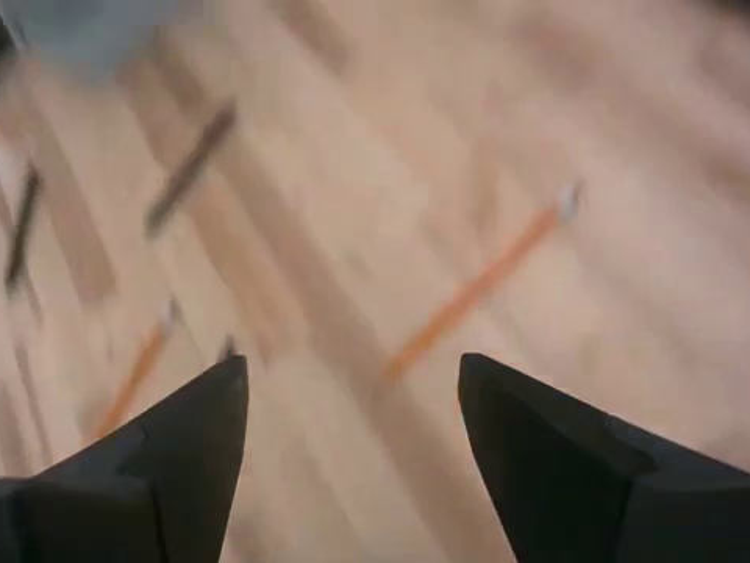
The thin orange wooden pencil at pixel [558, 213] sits 28.9 centimetres from the gripper's fingertips.
